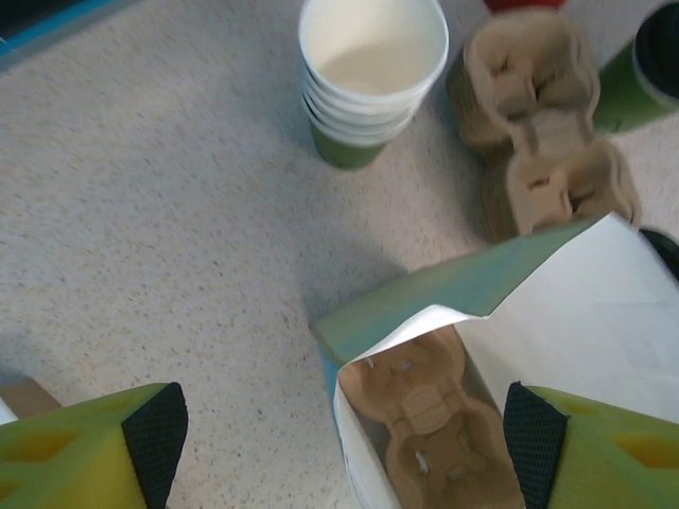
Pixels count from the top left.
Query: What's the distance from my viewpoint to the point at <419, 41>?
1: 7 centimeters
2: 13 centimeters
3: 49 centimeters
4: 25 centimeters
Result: 4: 25 centimeters
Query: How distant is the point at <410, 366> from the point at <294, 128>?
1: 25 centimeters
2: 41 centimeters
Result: 1: 25 centimeters
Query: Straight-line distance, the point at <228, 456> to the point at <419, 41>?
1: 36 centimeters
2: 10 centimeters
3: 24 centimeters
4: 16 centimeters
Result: 1: 36 centimeters
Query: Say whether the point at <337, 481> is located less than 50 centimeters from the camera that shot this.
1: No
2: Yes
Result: 2: Yes
